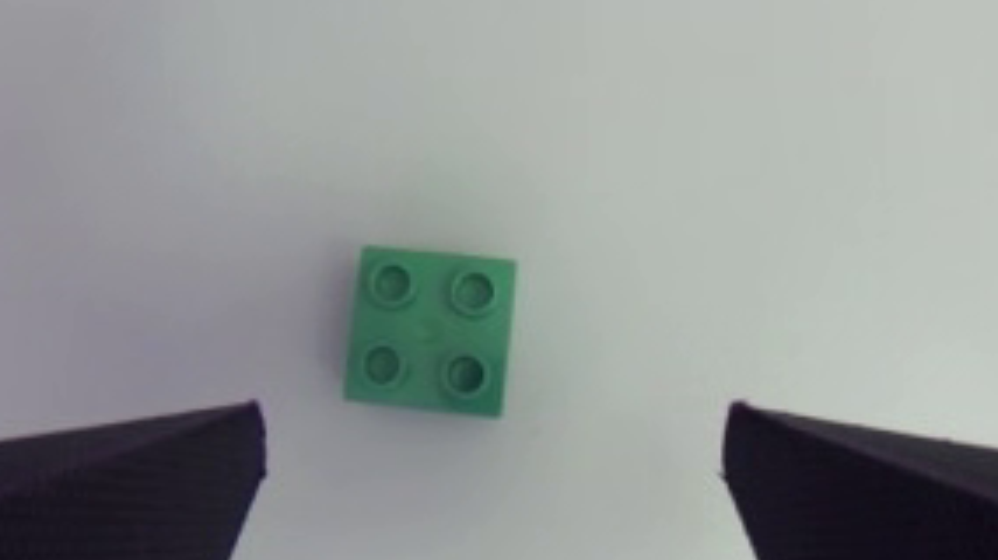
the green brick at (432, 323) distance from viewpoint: 15.5 cm.
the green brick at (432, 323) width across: 3.2 cm.
